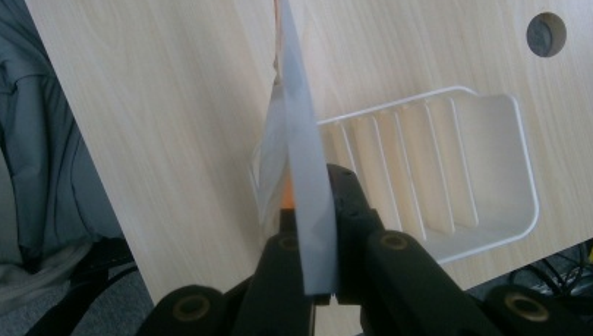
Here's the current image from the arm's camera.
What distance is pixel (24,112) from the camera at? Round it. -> 35 cm
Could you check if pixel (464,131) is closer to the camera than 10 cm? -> nope
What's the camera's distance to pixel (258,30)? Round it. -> 33 cm
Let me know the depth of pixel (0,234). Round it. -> 36 cm
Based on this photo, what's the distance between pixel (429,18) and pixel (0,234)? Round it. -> 53 cm
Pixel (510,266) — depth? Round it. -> 38 cm
